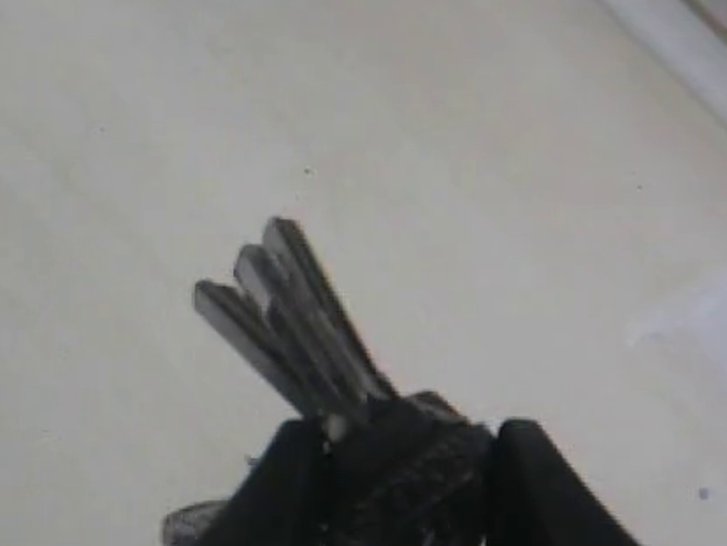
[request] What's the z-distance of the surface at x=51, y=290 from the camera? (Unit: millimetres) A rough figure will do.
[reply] 340 mm.
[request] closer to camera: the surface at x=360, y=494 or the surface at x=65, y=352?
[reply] The surface at x=360, y=494.
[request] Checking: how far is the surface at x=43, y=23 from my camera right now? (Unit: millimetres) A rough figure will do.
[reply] 369 mm.
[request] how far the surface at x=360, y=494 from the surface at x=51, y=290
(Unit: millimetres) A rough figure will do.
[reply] 259 mm.
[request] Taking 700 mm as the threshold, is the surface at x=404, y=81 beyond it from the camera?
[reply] No.
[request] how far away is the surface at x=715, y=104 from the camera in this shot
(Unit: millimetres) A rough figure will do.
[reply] 366 mm.
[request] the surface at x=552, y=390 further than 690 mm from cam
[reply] No.
